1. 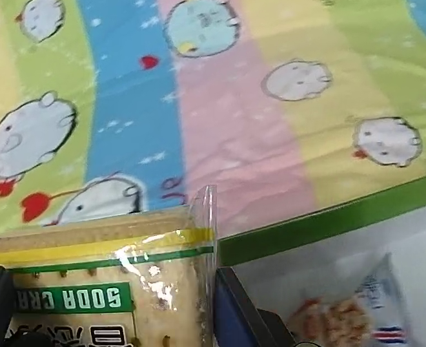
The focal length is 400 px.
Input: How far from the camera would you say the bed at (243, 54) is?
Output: about 529 mm
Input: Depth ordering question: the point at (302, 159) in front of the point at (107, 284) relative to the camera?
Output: no
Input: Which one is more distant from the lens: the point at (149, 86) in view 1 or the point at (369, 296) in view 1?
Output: the point at (149, 86) in view 1
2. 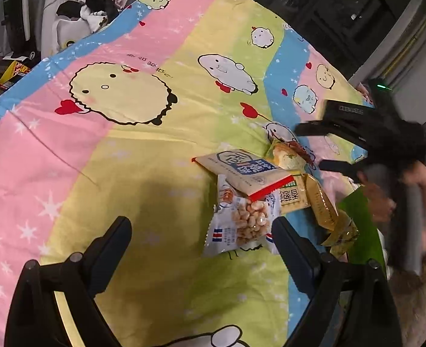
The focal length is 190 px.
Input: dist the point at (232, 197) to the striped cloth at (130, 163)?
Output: about 100 mm
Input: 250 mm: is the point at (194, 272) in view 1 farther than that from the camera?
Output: no
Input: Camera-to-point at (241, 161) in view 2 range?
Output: about 199 mm
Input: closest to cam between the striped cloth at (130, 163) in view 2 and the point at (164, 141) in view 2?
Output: the striped cloth at (130, 163) in view 2
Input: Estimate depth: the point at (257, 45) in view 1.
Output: about 532 mm
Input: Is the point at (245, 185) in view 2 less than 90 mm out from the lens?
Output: no
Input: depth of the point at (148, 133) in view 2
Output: about 196 mm
